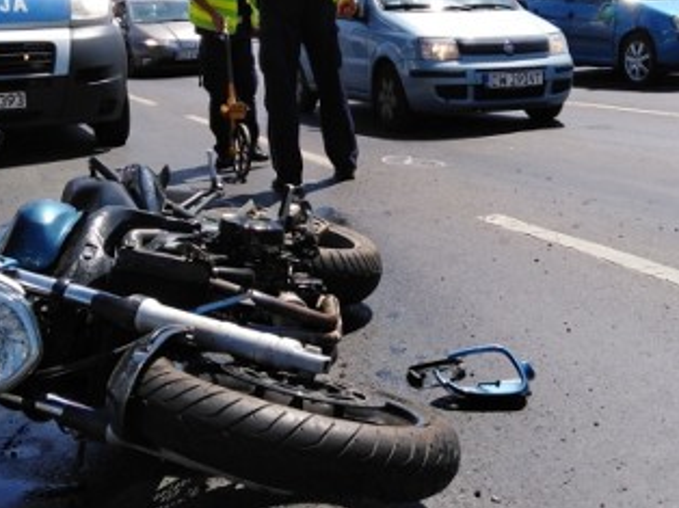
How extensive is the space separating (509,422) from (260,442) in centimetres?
123

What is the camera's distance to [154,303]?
2.59 m

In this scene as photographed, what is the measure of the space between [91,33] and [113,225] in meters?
5.85

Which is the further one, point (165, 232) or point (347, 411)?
point (165, 232)

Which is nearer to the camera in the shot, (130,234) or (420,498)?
(420,498)

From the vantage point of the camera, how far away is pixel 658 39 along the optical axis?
13.5 m

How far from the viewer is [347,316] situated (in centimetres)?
430

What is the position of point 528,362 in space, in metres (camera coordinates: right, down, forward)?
(0.67, 0.38, 3.85)

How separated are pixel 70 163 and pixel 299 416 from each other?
679 cm

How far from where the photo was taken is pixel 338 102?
7.18 metres

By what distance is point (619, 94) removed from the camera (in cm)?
1327

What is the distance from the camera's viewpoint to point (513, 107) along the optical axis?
391 inches

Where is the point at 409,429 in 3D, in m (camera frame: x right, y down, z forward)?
(0.16, 0.40, 2.53)

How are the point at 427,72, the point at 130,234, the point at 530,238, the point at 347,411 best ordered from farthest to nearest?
the point at 427,72 → the point at 530,238 → the point at 130,234 → the point at 347,411

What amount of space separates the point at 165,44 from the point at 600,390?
1607 centimetres

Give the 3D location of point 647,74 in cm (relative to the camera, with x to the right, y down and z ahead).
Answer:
(394, -229, 1372)

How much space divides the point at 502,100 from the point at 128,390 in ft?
25.2

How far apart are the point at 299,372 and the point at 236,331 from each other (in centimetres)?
17

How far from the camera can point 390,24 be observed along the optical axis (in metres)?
9.84

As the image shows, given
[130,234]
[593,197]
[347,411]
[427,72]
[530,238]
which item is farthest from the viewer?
[427,72]

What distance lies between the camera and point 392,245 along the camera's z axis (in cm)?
564

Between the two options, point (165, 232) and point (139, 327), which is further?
point (165, 232)

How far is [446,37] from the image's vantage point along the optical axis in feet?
30.9
